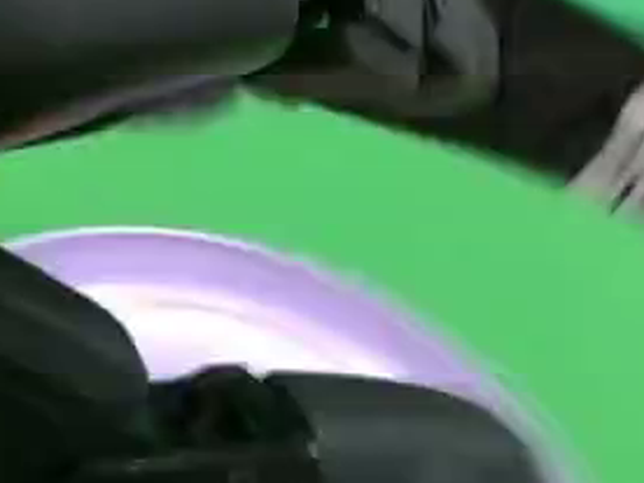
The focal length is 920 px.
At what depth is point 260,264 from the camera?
1.033 ft

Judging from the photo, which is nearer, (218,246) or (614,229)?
(218,246)

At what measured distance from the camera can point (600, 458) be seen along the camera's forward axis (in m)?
0.348

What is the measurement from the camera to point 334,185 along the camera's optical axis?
0.457 metres

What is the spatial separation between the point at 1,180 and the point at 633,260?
357 millimetres

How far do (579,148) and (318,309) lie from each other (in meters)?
0.772

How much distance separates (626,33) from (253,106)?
60.2cm

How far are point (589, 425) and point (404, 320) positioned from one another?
10.3cm

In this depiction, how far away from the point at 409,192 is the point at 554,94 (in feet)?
1.836

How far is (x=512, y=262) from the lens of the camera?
465 millimetres

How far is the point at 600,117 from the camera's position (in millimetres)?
1008

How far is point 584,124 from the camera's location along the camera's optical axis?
3.315ft

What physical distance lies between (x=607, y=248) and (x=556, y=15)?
19.37 inches

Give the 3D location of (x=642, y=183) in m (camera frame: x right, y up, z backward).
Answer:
(0.369, 0.067, -1.068)

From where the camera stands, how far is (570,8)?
955 mm

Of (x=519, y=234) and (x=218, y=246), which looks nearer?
(x=218, y=246)

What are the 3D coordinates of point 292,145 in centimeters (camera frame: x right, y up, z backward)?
(-1.5, 4.9, -47.9)

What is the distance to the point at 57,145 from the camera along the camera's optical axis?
0.384m

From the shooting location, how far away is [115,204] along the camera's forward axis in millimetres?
364

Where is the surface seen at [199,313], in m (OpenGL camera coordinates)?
(-0.040, -0.024, -0.303)
